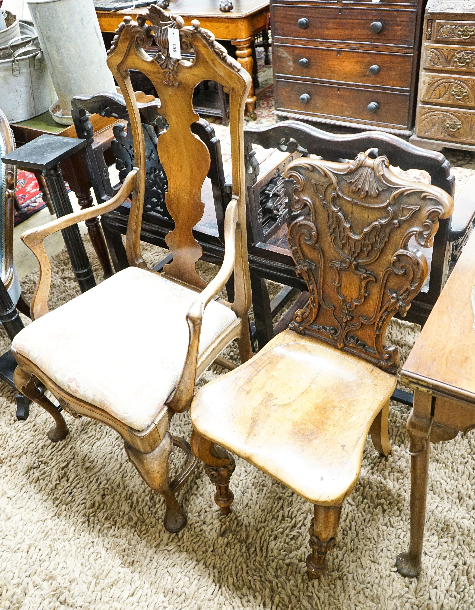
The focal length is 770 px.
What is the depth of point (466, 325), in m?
1.489
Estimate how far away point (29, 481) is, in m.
2.073
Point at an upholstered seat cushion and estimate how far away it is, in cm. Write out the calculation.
Location: (120, 342)
Edge pixels: (25, 357), (235, 316)
Size in pixels = √((235 - 25)² + (357 - 316)²) = 214 px
Actual size ≈ 51.0 cm
Depth = focal length × actual size / size in pixels = 770 × 51.0 / 214 = 183.5 cm
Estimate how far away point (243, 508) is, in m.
1.951
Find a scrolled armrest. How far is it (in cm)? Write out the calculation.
Location: (198, 313)
Edge pixels: (176, 412), (238, 199)
Size in pixels = √((238 - 176)² + (412 - 199)²) = 222 px
Actual size ≈ 49.4 cm
Depth = focal length × actual size / size in pixels = 770 × 49.4 / 222 = 171.3 cm
